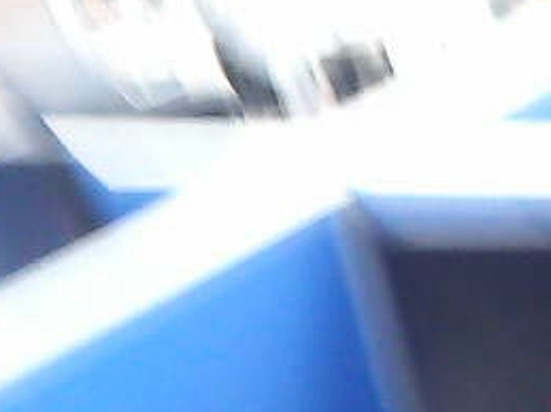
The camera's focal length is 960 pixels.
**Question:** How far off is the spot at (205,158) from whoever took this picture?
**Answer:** 1.249 m

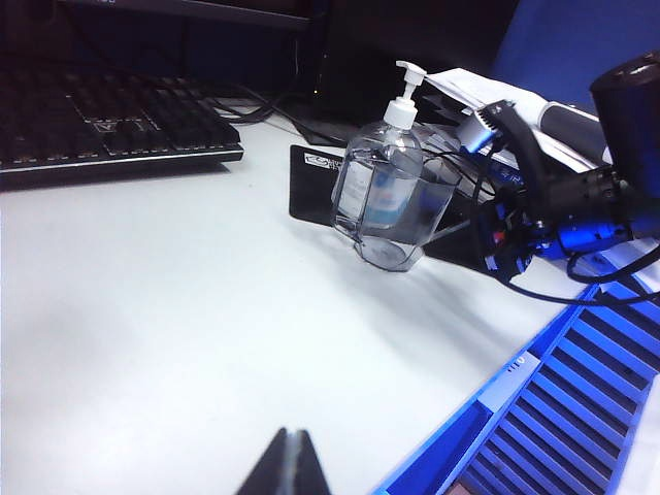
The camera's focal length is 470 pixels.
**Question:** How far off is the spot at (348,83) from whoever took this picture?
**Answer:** 0.710 m

